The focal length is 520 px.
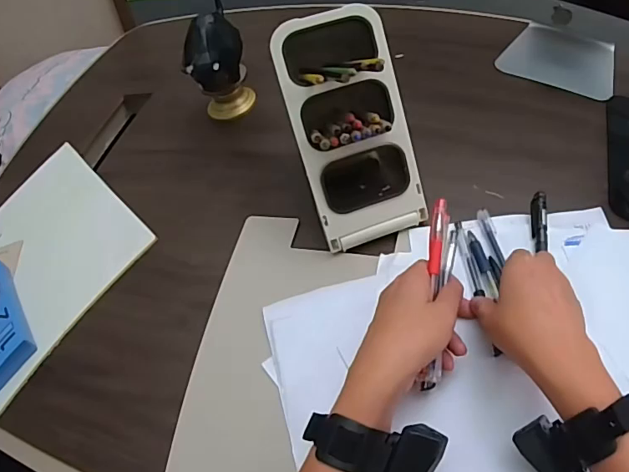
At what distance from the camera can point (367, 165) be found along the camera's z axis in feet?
1.89

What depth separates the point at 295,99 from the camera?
0.47 metres

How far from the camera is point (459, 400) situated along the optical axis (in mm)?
397

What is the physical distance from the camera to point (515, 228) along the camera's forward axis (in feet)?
1.62

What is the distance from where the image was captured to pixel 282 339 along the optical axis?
46.7 centimetres

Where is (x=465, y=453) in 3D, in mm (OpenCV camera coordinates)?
(117, 173, 369)

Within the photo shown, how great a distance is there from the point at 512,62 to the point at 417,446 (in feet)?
1.91

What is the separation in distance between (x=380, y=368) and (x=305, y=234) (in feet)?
0.78

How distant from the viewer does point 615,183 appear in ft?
1.70

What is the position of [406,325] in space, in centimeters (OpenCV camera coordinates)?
(6.5, 6.3, 35.6)

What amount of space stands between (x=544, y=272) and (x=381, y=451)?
0.596 feet

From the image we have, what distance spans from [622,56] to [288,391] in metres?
0.70

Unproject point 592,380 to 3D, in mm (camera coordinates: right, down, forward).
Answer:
(182, 93, 293)

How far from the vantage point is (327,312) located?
46.7 centimetres

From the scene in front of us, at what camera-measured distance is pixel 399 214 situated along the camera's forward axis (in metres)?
0.51

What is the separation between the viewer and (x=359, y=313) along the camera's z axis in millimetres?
459

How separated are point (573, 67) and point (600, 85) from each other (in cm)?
5.3
